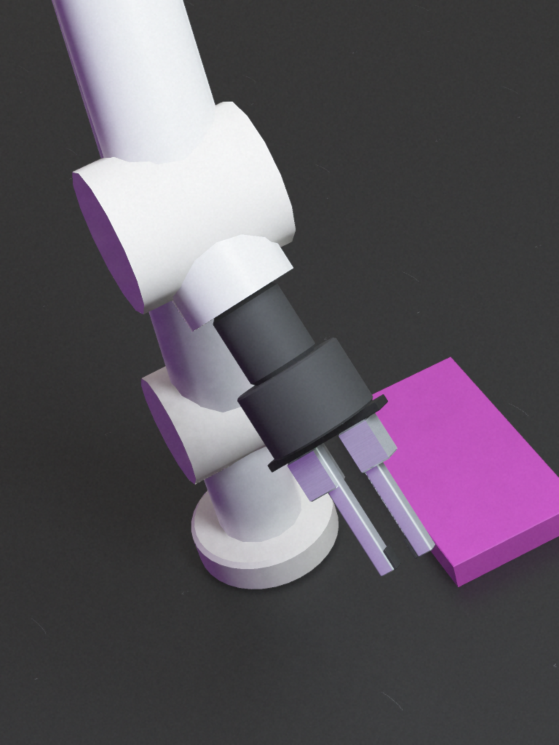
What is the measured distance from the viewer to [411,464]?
152.9cm

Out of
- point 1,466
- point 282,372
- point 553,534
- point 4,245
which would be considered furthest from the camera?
point 4,245

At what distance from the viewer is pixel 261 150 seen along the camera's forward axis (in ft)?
3.407

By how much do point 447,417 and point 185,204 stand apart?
0.595 m

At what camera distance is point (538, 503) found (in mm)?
1460

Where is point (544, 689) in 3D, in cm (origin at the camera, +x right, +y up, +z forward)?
(21.2, -25.3, 134.9)

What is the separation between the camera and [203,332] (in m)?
1.307

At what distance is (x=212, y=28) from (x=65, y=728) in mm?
1125

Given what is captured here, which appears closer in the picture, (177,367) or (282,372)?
(282,372)

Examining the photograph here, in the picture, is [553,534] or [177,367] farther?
[553,534]

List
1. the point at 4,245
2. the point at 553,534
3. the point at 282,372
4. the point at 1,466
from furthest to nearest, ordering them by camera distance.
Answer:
1. the point at 4,245
2. the point at 1,466
3. the point at 553,534
4. the point at 282,372

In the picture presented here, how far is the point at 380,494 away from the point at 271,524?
41.4 centimetres

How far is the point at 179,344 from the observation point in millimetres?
1321

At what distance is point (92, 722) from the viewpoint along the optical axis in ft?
4.679

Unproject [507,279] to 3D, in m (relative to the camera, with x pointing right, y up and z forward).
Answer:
(0.234, 0.096, 1.735)

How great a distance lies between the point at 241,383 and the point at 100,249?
0.948ft

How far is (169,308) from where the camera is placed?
1.290 m

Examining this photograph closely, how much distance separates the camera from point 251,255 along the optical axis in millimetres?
1045

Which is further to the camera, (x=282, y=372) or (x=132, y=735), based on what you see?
(x=132, y=735)

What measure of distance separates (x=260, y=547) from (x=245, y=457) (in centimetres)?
10.3

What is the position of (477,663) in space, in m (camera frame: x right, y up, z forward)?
(0.162, -0.238, 1.383)

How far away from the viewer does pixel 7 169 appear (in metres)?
2.106

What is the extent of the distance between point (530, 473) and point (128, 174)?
593 mm
